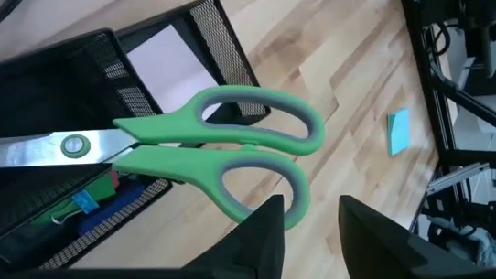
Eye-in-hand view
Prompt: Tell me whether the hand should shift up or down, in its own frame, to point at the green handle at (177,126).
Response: You'd move up.

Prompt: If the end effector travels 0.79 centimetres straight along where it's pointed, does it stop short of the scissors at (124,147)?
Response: Yes

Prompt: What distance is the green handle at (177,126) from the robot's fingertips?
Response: It measures 2.5 inches.

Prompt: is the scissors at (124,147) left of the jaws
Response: Yes

